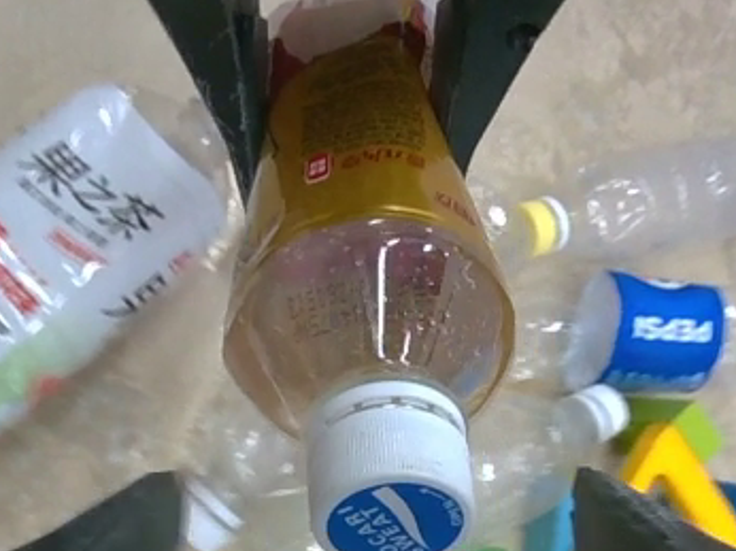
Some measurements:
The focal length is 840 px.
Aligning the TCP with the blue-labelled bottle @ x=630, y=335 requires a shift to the right.
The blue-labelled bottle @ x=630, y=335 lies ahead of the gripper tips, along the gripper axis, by 22.9 cm.
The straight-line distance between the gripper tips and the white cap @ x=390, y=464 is 1.0 cm.
